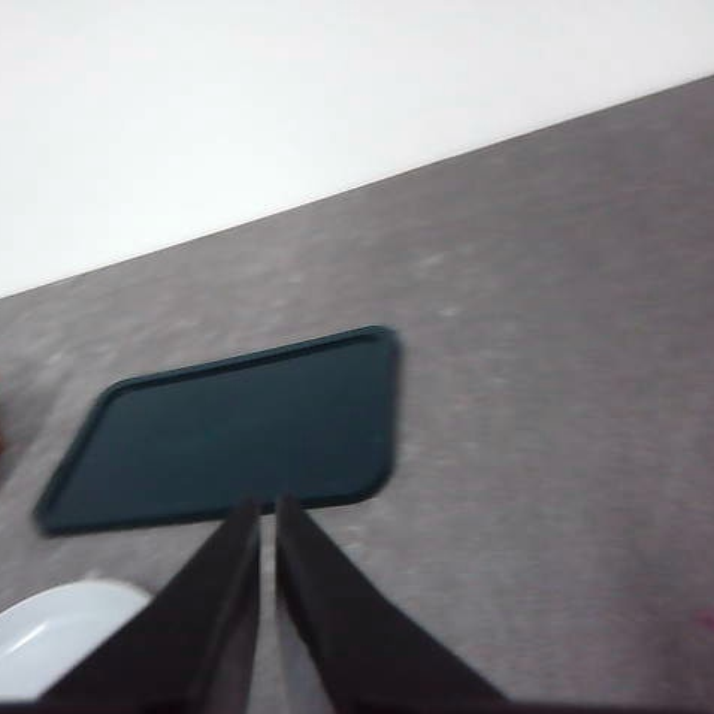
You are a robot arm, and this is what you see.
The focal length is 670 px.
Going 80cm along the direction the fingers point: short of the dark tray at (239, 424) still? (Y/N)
N
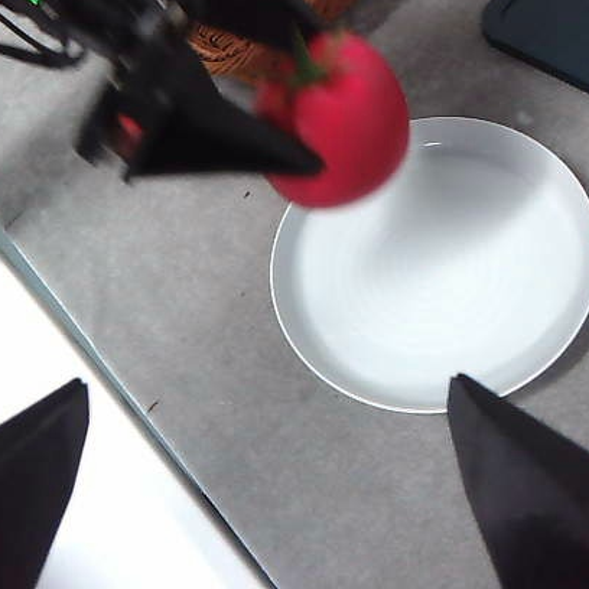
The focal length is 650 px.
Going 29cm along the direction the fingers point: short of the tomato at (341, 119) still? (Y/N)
N
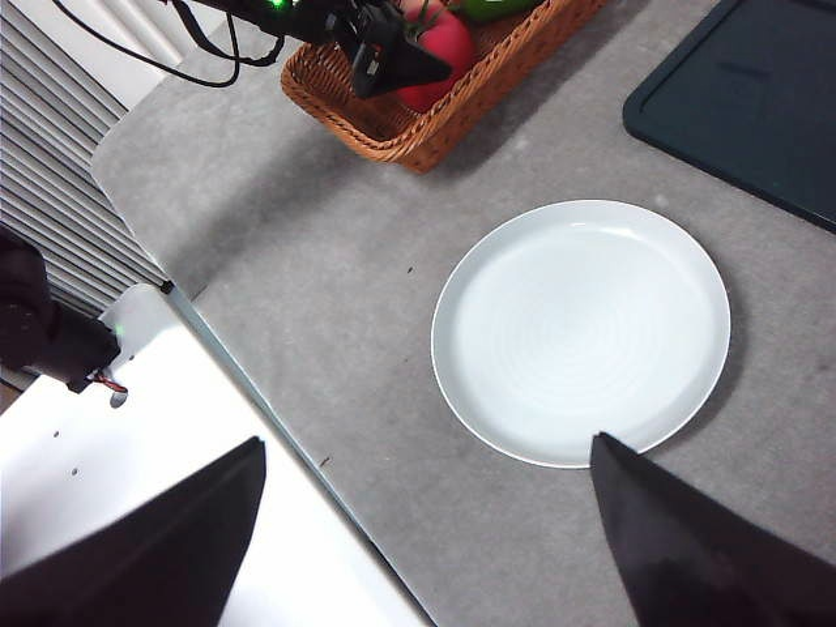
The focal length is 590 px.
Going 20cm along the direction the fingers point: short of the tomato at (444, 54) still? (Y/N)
Y
